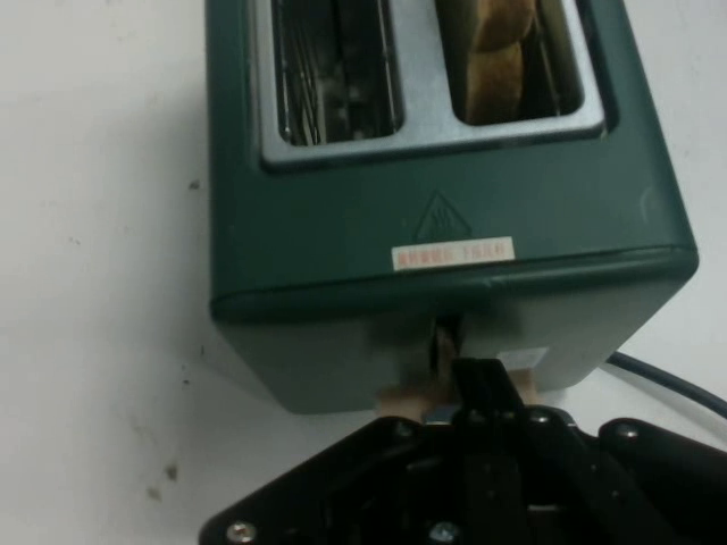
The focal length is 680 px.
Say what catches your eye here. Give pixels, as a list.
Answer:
- beige lever (425, 393)

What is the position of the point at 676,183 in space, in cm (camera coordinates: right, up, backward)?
(8.3, 2.4, -18.4)

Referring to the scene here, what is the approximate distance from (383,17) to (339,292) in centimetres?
8.8

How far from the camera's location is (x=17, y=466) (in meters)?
0.324

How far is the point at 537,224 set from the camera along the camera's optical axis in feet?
0.579

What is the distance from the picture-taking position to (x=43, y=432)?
1.080ft

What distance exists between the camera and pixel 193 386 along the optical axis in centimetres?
33.3

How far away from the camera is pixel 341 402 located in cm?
29.1

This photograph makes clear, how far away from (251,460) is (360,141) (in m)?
0.188

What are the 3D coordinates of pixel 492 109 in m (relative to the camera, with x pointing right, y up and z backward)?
(0.041, 0.052, -0.221)

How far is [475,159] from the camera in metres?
0.183

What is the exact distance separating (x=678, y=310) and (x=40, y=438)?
12.21 inches

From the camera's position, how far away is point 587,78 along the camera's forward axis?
191 millimetres

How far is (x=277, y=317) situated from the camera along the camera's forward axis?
0.584ft

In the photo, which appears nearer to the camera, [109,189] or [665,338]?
[665,338]

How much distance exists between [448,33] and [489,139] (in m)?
0.052

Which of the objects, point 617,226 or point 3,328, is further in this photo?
point 3,328

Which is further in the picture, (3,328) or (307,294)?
(3,328)
